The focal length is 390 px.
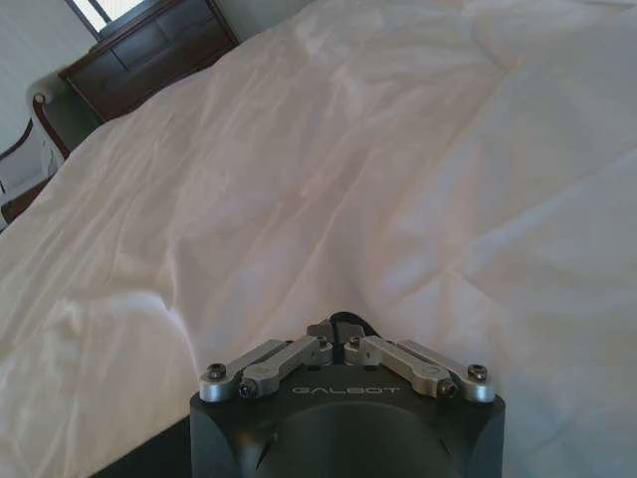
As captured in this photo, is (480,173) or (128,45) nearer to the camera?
(480,173)

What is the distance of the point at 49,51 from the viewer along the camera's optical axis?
9.337ft

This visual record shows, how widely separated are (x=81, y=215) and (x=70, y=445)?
0.540 meters

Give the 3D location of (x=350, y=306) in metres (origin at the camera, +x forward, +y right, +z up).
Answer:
(0.284, 0.027, -0.046)

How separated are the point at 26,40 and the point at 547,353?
370.7 centimetres

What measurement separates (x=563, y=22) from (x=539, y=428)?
1.528ft

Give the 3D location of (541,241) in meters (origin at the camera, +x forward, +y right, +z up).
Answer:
(0.242, 0.143, 0.001)

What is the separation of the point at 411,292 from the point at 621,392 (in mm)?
123

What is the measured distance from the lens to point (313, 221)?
1.254 ft

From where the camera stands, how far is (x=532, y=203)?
0.863 ft

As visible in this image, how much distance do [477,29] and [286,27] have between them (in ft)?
2.629

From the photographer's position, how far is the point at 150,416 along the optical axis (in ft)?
0.971

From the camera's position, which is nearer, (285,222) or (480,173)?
(480,173)

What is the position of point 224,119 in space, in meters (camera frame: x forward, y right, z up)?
(0.747, -0.171, 0.238)

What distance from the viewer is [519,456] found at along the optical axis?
17.7cm

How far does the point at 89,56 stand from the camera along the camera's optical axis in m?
2.519

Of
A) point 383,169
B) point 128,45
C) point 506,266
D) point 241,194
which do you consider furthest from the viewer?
point 128,45

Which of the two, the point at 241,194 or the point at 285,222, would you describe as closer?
the point at 285,222

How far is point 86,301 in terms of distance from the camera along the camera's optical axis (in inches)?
17.51

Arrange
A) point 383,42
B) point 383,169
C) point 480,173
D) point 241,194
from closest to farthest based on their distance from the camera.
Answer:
1. point 480,173
2. point 383,169
3. point 241,194
4. point 383,42

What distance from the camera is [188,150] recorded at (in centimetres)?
70.9

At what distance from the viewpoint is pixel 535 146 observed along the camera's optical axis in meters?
0.292

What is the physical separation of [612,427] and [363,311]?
147mm
